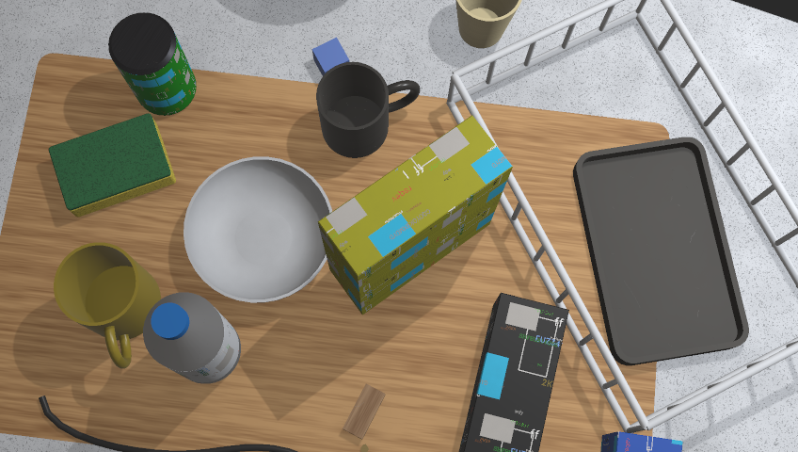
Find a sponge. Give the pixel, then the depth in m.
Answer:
[112, 165], 1.073 m

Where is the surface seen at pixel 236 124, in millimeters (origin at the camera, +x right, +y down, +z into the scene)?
(-175, -109, 1121)

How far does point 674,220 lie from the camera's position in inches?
43.26

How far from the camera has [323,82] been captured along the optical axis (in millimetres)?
1040

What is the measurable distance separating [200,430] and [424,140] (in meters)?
0.38

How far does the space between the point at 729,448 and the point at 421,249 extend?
0.38 m

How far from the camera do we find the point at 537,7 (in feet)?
3.81

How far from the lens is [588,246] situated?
1091 millimetres

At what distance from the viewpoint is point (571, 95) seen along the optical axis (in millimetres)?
1135

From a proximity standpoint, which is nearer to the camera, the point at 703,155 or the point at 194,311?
the point at 194,311

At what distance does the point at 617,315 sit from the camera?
1073 mm

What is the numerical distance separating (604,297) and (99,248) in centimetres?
50.4

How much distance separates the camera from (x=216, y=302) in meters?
1.07

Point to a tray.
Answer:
[659, 251]

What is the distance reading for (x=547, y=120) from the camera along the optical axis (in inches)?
44.39

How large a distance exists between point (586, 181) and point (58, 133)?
569 millimetres

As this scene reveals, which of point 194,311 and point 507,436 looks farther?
point 507,436

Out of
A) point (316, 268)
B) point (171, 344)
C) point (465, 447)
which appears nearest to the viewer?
point (171, 344)

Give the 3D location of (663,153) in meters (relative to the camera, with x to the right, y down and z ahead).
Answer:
(0.285, -0.077, 1.117)
